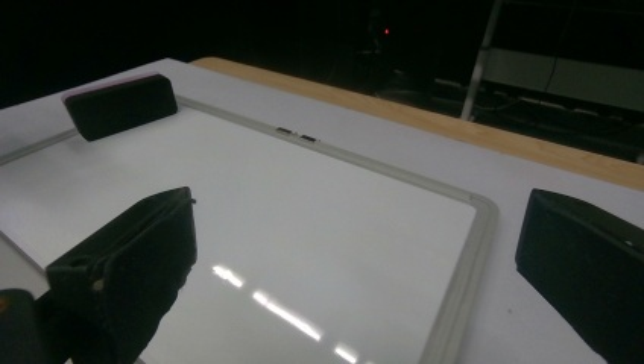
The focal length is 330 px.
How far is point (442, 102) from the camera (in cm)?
179.0
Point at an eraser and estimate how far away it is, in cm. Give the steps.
Position in the image: (120, 105)
Edge pixels: (115, 86), (128, 130)
Apparent size = sqrt((128 - 115)^2 + (130 - 86)^2) = 46 px
Physical size ≈ 5.1 cm
Distance from the camera = focal length * physical size / apparent size = 330 * 5.1 / 46 = 36.6 cm
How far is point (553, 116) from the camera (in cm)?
173.9
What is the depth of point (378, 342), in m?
0.192
